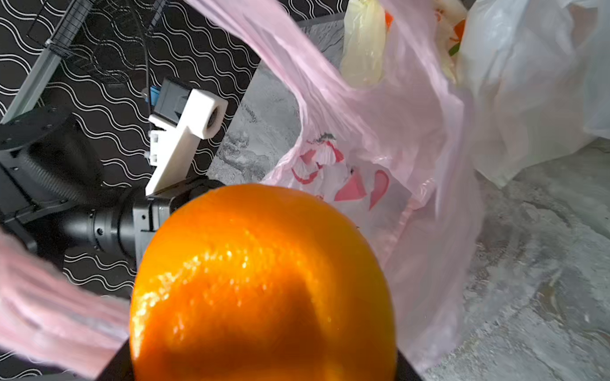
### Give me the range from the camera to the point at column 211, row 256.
around 61 millimetres

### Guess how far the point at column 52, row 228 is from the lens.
around 217 millimetres

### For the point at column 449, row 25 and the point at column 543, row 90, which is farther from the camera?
the point at column 449, row 25

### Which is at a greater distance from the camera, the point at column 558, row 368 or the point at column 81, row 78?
the point at column 81, row 78

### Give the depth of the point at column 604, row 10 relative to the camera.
around 252 millimetres

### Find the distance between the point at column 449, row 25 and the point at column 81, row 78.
around 646 millimetres

